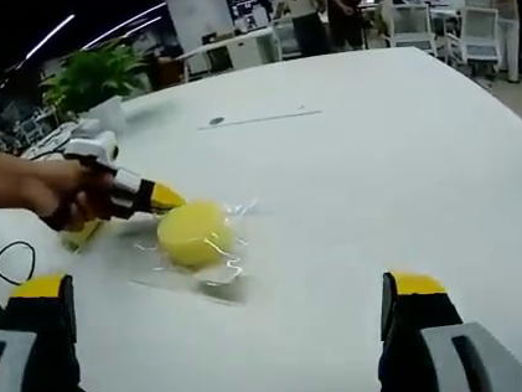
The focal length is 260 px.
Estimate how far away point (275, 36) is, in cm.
288.3
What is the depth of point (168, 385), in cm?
15.9
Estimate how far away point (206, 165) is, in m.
0.466
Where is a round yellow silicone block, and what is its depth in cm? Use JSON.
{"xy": [194, 232], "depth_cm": 26.7}
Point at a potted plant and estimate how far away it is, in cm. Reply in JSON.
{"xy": [103, 73], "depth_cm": 74.5}
